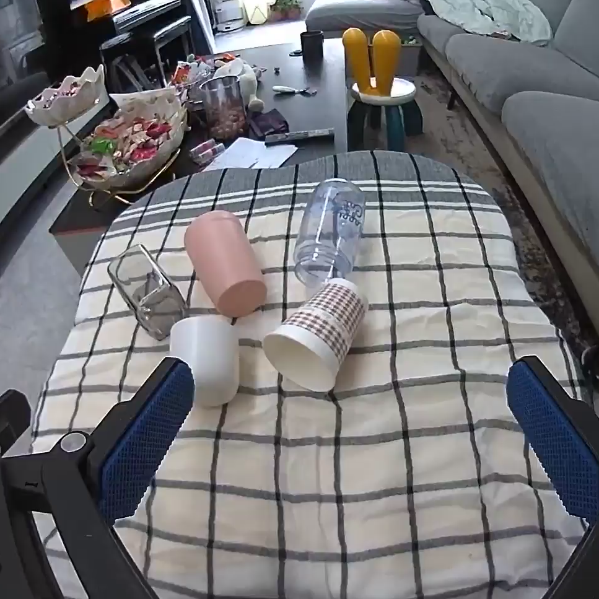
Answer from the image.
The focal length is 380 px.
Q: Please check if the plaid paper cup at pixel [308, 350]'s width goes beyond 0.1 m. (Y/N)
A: N
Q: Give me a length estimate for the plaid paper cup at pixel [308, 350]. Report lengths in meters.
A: 0.104 m
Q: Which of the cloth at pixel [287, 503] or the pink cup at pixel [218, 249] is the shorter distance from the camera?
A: the cloth
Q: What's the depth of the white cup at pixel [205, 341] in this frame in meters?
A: 0.313 m
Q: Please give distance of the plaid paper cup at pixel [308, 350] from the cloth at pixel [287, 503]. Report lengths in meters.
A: 0.134 m
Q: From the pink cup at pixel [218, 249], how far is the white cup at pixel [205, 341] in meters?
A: 0.112 m
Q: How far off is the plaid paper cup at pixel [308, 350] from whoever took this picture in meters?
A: 0.301 m
